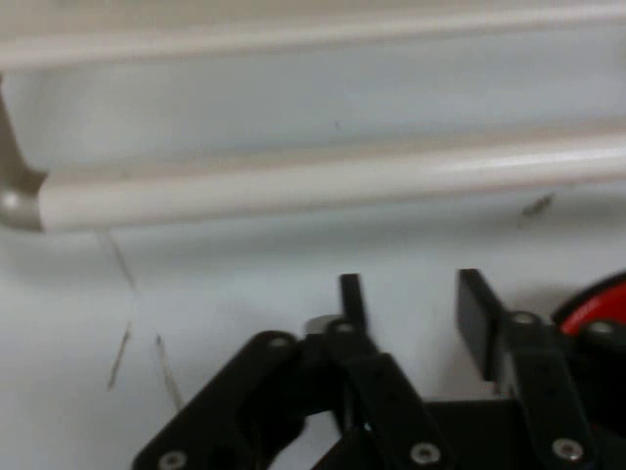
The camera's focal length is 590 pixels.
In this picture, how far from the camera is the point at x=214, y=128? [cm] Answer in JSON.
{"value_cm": 28.9}
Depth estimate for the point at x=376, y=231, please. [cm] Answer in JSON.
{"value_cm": 27.2}
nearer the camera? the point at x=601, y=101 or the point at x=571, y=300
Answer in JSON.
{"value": "point at x=571, y=300"}
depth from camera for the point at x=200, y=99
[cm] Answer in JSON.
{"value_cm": 29.6}
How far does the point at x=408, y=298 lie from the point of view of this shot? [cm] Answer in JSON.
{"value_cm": 25.8}
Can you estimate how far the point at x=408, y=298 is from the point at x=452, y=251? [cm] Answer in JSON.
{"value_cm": 3.0}
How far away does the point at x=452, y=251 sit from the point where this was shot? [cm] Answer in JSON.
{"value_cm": 26.6}
